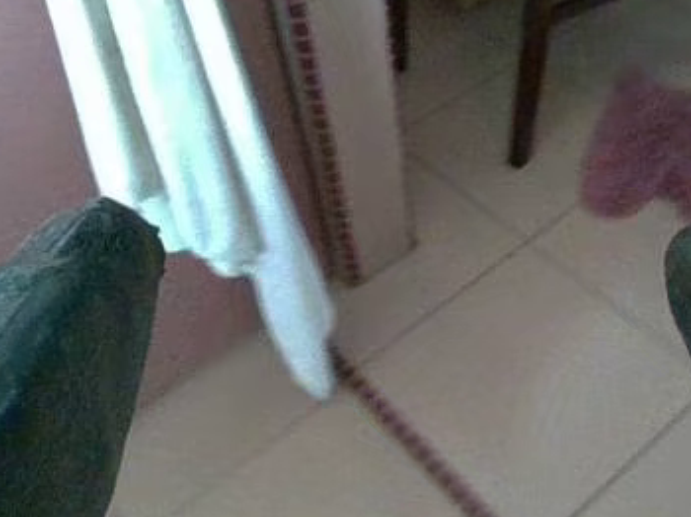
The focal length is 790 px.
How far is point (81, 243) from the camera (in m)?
0.082
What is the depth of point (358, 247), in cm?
94.8
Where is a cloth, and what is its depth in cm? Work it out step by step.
Position in the image: (158, 85)
Endpoints: (73, 98), (233, 41)
Apparent size = √((233 - 73)² + (98 - 41)²) = 170 px
True size ≈ 12.2 cm
Distance from the camera = focal length × true size / apparent size = 790 × 12.2 / 170 = 56.7 cm
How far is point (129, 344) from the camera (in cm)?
8.5
